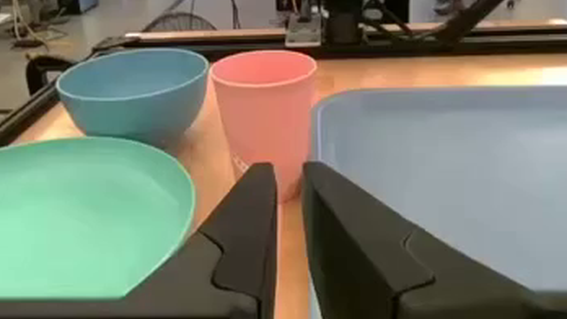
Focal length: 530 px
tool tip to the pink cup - 29.2 centimetres
